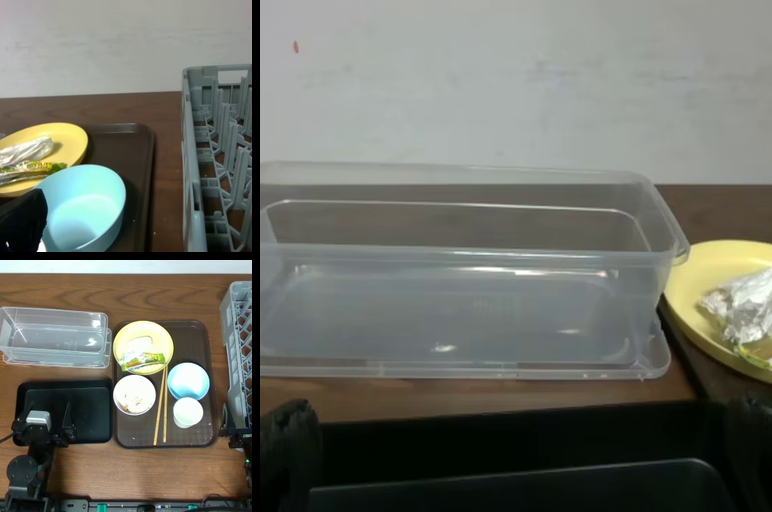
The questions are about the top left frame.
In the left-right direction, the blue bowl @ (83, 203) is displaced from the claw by 0.09 m left.
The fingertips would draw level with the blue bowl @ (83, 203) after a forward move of 0.15 m.
